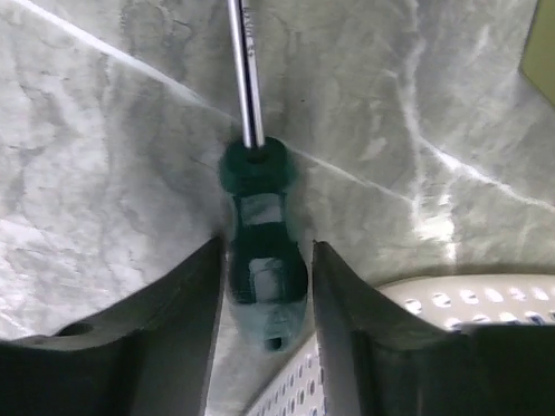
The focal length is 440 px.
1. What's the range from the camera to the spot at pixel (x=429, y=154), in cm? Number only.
13.1
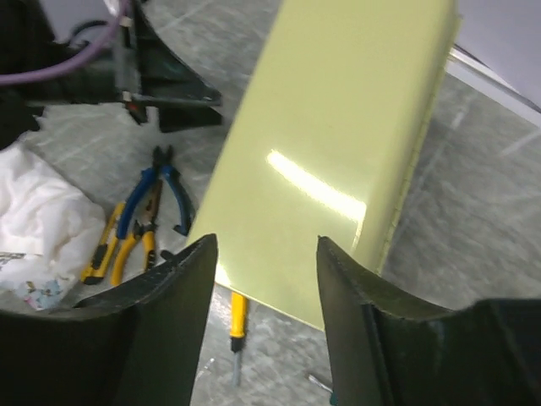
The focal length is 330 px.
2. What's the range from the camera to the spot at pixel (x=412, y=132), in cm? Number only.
24.7
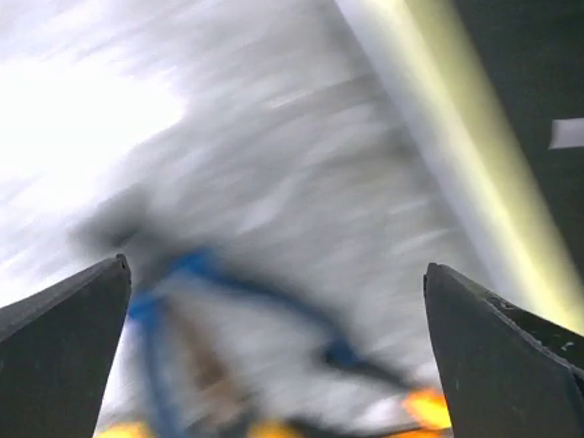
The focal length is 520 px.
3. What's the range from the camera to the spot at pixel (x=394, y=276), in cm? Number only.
28.8
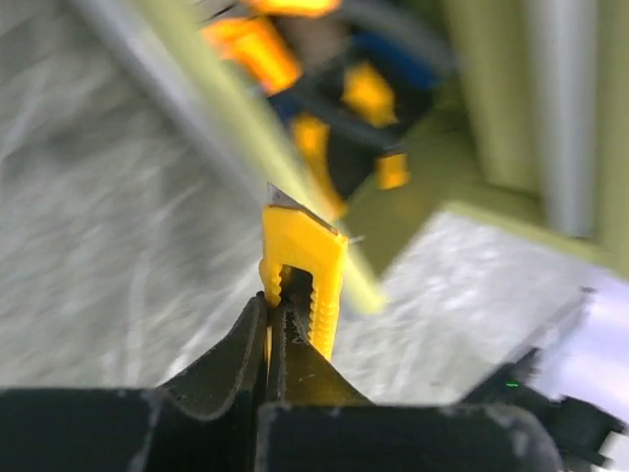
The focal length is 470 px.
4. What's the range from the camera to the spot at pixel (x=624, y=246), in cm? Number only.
19.8
